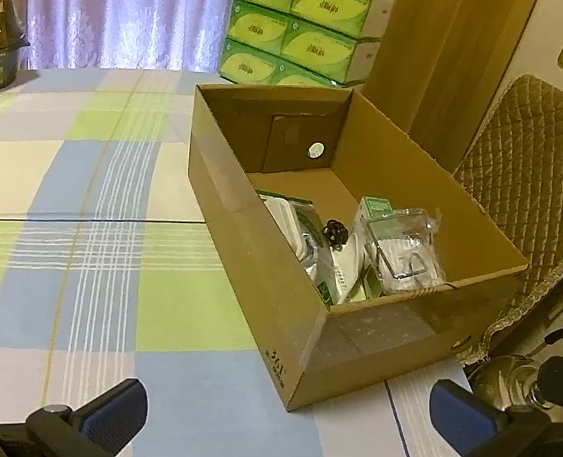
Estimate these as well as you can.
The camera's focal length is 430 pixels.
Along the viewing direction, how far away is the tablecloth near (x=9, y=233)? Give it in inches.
About 16.4 in
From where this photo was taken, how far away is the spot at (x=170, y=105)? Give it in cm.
About 69.4 cm
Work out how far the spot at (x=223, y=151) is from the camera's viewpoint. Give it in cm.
About 38.6 cm
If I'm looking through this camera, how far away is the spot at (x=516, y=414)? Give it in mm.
About 86 mm
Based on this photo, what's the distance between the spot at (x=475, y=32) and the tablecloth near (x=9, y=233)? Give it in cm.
About 97.5 cm
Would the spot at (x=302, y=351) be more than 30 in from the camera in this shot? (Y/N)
N
